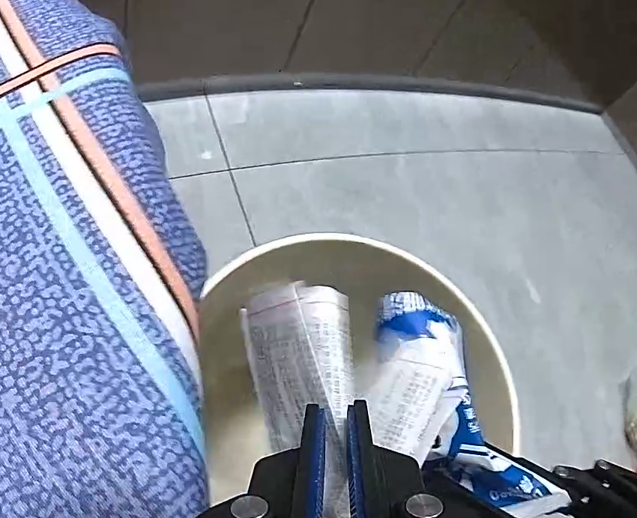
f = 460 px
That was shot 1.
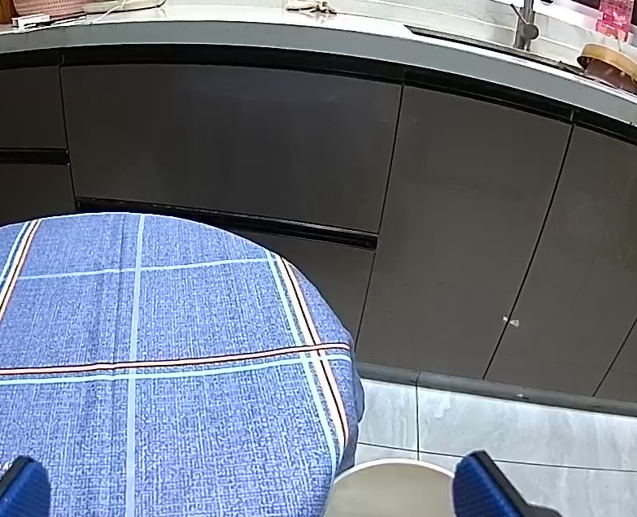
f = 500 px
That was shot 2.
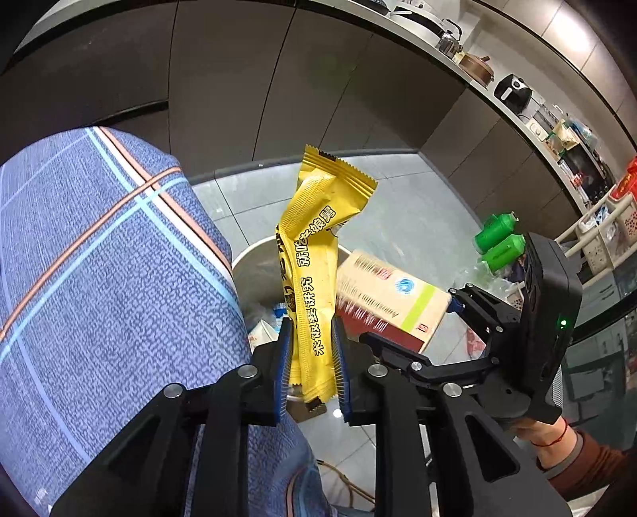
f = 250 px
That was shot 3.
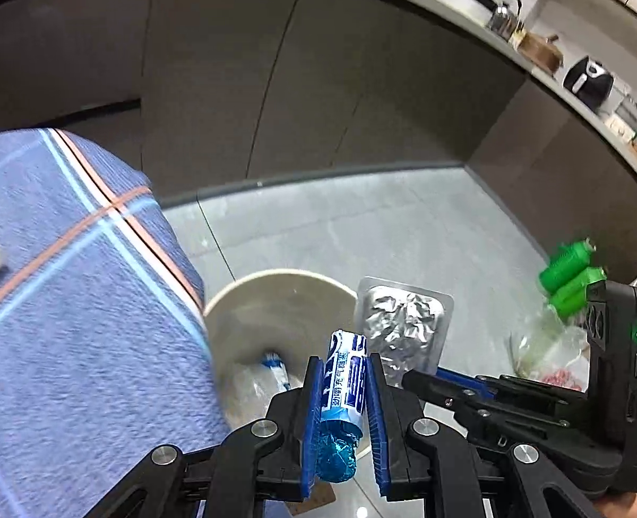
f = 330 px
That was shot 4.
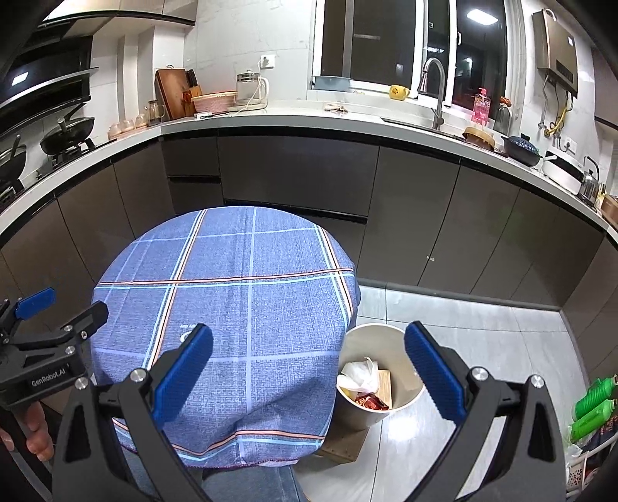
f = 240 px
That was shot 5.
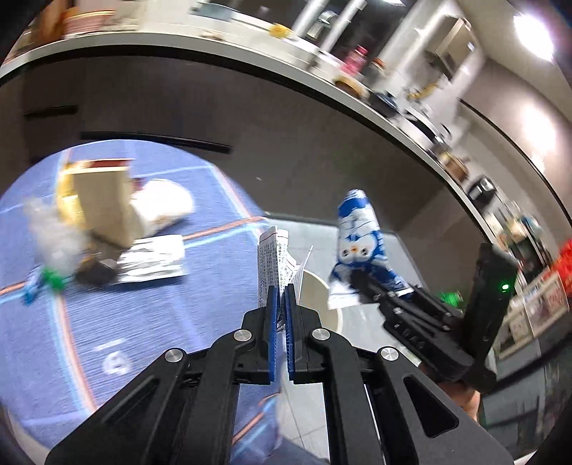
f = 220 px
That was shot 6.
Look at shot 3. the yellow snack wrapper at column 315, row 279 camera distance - 11.7 centimeters.
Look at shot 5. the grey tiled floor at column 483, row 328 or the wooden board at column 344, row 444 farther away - The grey tiled floor.
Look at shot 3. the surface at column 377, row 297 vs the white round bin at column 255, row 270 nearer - The surface at column 377, row 297.
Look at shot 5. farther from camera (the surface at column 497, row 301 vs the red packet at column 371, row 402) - The surface at column 497, row 301.
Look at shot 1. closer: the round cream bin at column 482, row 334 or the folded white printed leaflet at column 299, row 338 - The folded white printed leaflet.
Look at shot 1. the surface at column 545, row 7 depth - 91.2 centimeters.
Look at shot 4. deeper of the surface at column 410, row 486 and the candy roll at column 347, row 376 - The candy roll at column 347, row 376.
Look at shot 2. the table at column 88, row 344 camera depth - 41.7 centimeters.
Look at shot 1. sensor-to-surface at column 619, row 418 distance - 87.3 centimeters.
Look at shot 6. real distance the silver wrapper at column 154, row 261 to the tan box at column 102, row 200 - 9.6 centimeters.
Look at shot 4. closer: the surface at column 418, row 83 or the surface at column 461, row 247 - The surface at column 418, row 83.
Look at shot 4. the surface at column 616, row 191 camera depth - 102.6 centimeters.
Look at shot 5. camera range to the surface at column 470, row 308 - 107.9 centimeters.
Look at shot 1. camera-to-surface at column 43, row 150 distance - 11.2 centimeters.
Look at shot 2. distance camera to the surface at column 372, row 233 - 100.7 centimeters.
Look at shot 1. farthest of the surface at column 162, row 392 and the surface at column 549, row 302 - The surface at column 549, row 302.
